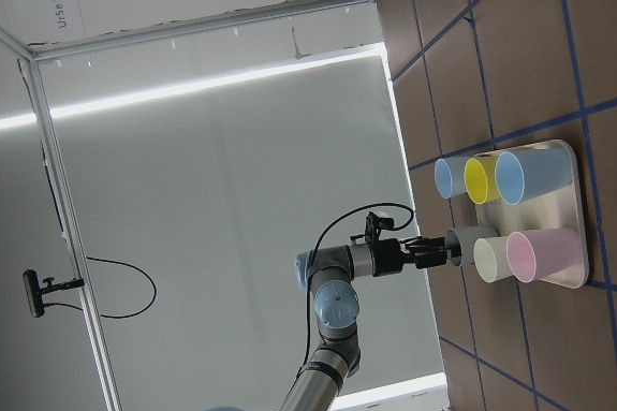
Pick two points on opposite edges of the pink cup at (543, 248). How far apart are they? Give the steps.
Physical size ≈ 6.5 cm
Edge pixels: (541, 230), (546, 275)
Size in the image = sqrt((546 - 541)^2 + (275 - 230)^2) = 45 px
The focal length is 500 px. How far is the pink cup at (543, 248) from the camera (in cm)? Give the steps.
Distance from the camera = focal length * physical size / size in the image = 500 * 6.5 / 45 = 72.2 cm
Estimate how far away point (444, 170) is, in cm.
94.2
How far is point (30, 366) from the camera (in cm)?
200.3
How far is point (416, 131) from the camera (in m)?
1.256
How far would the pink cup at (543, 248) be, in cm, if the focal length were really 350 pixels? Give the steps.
Distance from the camera = focal length * physical size / size in the image = 350 * 6.5 / 45 = 50.6 cm
